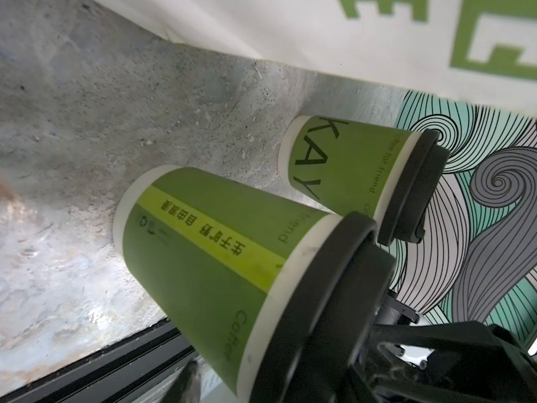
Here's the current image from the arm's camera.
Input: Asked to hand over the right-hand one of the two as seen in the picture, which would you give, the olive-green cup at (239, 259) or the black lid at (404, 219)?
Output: the black lid
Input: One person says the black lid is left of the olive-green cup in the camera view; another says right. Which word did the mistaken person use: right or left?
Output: left
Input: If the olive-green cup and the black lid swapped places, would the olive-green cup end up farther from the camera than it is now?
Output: yes
